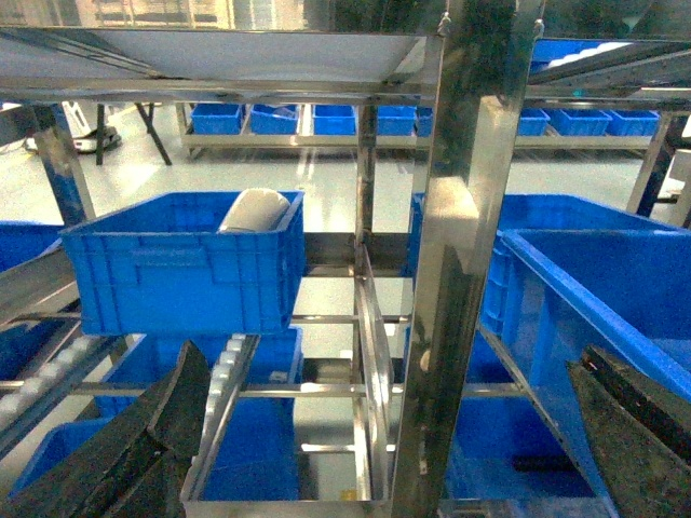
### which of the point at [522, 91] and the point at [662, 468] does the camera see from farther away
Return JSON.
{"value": "point at [522, 91]"}

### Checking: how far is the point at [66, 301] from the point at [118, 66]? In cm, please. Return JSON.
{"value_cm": 73.3}

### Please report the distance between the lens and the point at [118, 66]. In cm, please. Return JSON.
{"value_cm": 34.7}

